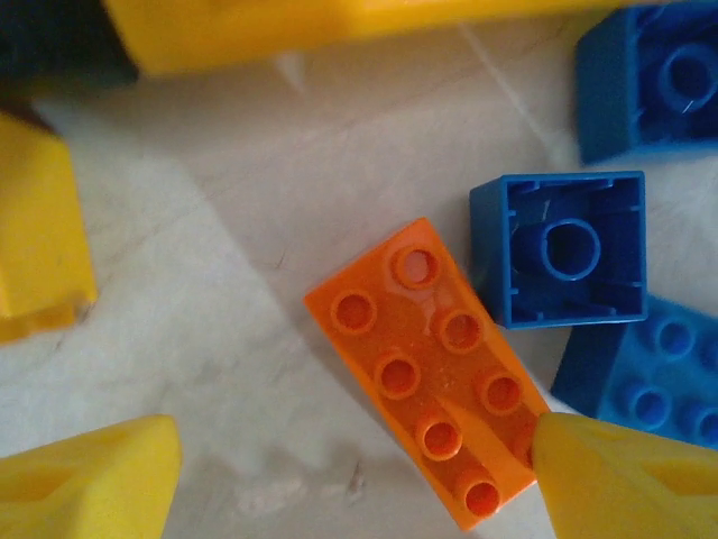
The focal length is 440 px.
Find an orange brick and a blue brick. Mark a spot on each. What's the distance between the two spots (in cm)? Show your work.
Orange brick: at (410, 328), depth ≈ 9.2 cm
Blue brick: at (524, 263), depth ≈ 9.9 cm
Gap across the image ≈ 3.0 cm
Depth gap = 9.9 − 9.2 = 0.7 cm
Total distance = √(gap across the image² + depth gap²) = √(3.0² + 0.7²) = 3.1 cm
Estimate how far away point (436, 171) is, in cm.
11.2
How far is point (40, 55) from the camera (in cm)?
7.0
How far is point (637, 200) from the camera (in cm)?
9.2
